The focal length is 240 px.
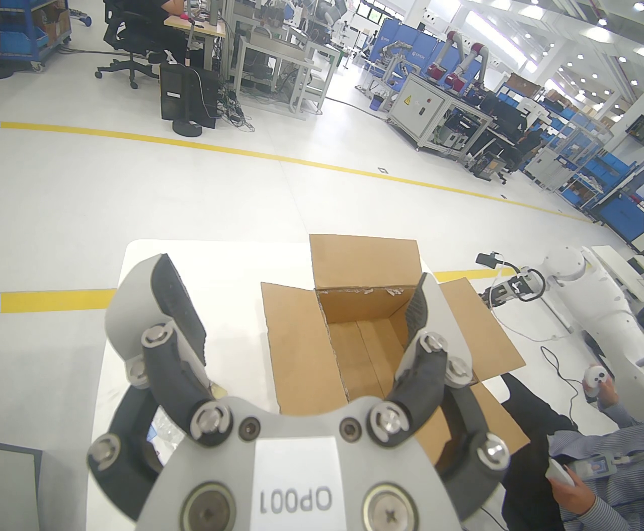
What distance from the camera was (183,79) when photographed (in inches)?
76.48

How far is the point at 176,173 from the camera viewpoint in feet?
5.681

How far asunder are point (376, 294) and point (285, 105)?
143.45 inches

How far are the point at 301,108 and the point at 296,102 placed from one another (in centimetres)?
24.7

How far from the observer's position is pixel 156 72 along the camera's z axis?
265.8 centimetres

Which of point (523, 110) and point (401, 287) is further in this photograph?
point (523, 110)

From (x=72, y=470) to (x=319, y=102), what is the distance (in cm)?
436.1

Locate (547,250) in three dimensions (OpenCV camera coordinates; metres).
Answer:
(3.566, -0.161, 3.353)

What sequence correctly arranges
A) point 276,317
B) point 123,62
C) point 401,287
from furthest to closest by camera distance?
point 123,62
point 401,287
point 276,317

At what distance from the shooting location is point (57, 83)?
194.9 cm

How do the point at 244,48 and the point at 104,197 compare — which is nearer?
the point at 104,197

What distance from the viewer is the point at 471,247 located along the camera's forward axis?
100.93 inches

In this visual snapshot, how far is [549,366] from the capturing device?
1.768 meters

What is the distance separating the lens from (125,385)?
0.409 m

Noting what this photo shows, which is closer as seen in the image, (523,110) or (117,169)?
(117,169)

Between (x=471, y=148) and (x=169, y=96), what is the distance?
5028mm

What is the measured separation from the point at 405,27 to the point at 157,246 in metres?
7.625

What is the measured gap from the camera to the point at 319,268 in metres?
0.487

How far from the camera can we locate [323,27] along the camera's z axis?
3095mm

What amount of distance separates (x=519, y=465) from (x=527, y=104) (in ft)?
21.829

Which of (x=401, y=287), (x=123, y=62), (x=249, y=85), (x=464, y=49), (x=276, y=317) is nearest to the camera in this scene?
(x=276, y=317)

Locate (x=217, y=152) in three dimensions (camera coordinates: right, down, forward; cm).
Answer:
(-77.3, -95.7, 207.4)

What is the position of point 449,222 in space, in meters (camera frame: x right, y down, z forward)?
(1.655, -0.455, 2.743)
